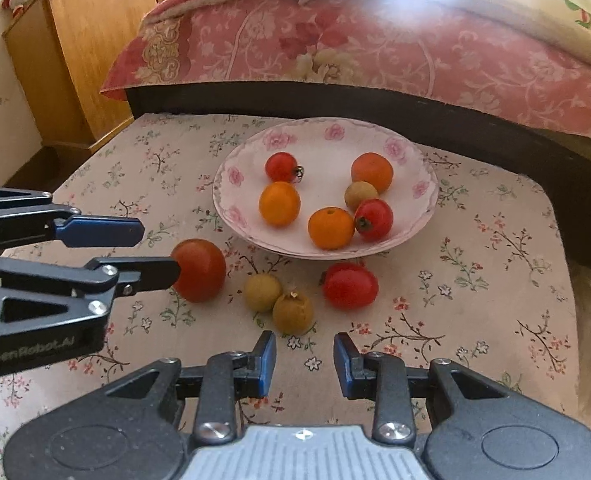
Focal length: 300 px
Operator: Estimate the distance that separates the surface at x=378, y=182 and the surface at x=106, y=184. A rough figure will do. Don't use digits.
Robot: Twelve inches.
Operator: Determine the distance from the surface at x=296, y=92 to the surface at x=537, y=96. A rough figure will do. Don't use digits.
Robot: Eleven inches.
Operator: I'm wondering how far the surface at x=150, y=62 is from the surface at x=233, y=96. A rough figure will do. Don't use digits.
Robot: Six inches.
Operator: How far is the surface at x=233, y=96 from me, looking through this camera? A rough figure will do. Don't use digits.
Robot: Fifteen inches.
